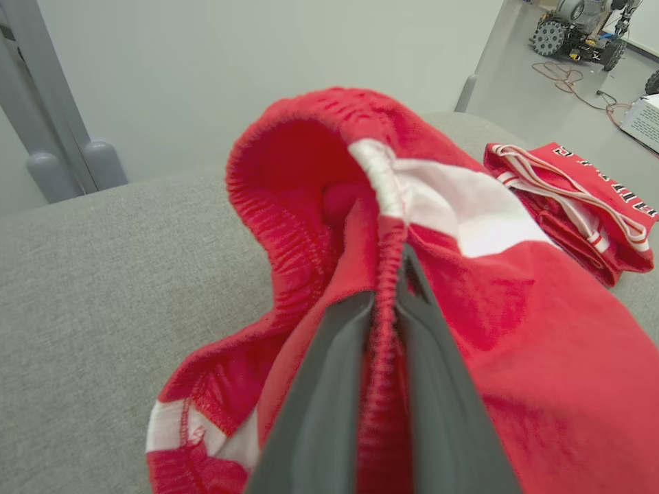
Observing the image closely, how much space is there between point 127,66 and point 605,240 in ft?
2.020

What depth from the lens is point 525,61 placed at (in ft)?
6.730

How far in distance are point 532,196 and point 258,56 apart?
48.2 centimetres

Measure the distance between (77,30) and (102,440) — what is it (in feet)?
1.570

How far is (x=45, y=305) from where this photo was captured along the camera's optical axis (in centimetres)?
21.3

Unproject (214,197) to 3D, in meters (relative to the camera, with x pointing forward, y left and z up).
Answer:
(0.293, 0.096, 0.042)

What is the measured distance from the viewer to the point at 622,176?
1.257m

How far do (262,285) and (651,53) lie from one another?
13.881ft

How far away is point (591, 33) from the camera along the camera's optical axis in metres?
2.059

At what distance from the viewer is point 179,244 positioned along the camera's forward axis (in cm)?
25.4

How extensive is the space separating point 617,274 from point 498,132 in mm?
281

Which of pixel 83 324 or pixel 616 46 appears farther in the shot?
pixel 616 46

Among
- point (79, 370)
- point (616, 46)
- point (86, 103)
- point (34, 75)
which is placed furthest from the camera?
point (616, 46)

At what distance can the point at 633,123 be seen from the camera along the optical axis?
4.615 ft

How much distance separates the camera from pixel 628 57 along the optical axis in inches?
99.25

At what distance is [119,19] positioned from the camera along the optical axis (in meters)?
0.431

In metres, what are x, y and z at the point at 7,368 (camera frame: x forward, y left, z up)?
(0.187, 0.167, -0.063)

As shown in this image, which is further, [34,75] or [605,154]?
[605,154]

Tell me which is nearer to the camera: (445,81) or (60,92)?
(60,92)

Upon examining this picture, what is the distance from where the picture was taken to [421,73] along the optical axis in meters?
0.799

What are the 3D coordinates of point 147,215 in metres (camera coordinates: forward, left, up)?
(0.275, 0.140, 0.025)

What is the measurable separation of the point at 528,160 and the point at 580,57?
267.3 centimetres

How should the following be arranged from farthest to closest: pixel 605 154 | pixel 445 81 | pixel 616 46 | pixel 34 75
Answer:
1. pixel 616 46
2. pixel 605 154
3. pixel 445 81
4. pixel 34 75
